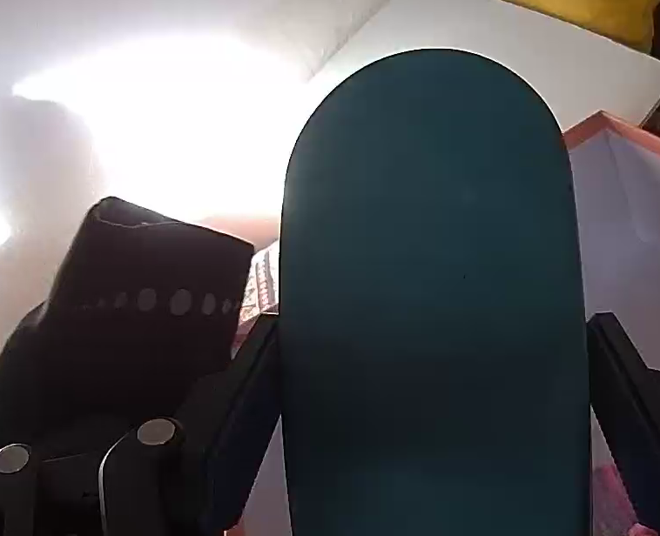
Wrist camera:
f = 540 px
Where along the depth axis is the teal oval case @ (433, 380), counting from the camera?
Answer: 9.2 cm.
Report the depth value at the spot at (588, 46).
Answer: 47.7 cm.
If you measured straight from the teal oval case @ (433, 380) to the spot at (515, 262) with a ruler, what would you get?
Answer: 2.6 cm.
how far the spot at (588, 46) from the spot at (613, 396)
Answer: 51.4 cm.
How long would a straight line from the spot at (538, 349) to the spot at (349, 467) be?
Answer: 4.0 cm.
